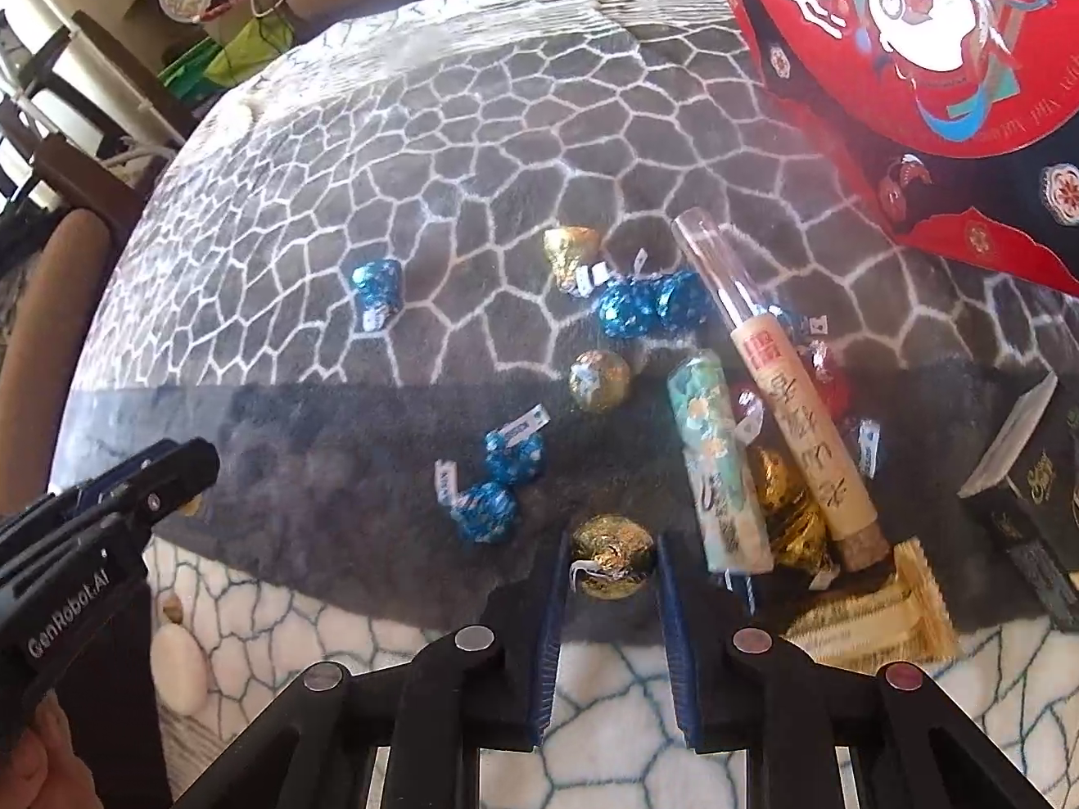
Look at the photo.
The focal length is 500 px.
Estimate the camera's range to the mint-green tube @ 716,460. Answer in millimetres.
The mint-green tube @ 716,460 sits about 141 millimetres away.

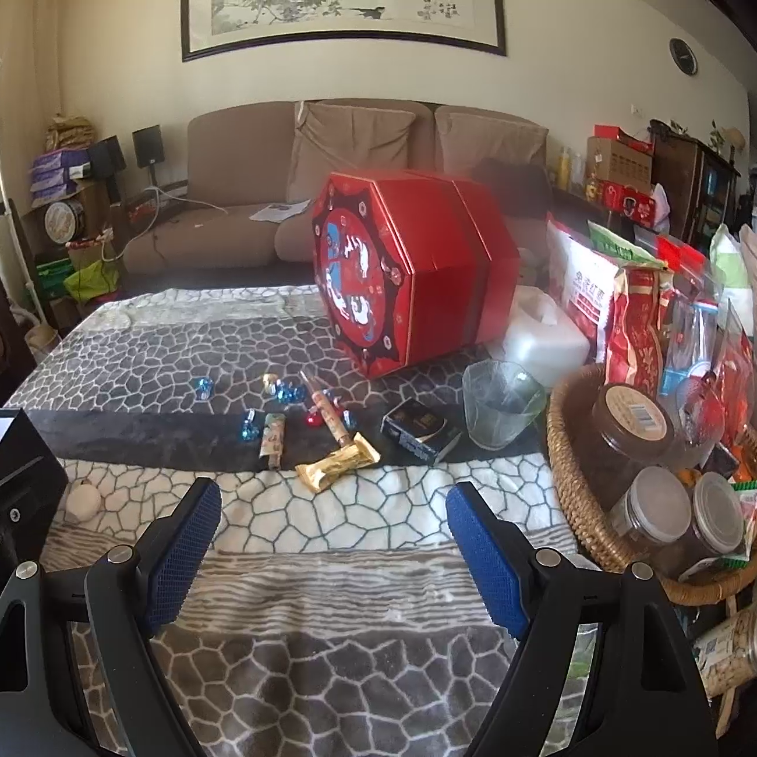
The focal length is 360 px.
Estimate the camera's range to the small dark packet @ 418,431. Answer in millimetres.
The small dark packet @ 418,431 sits about 364 millimetres away.

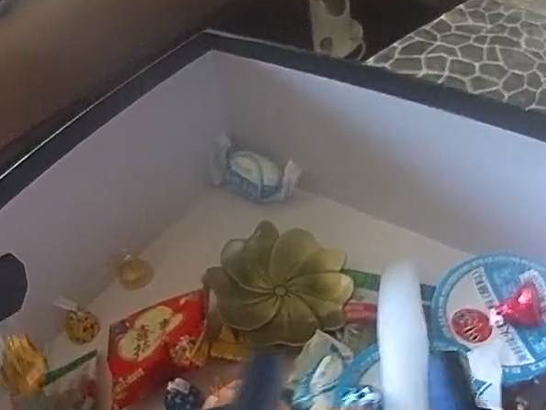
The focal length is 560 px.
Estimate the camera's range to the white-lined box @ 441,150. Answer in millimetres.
The white-lined box @ 441,150 sits about 311 millimetres away.

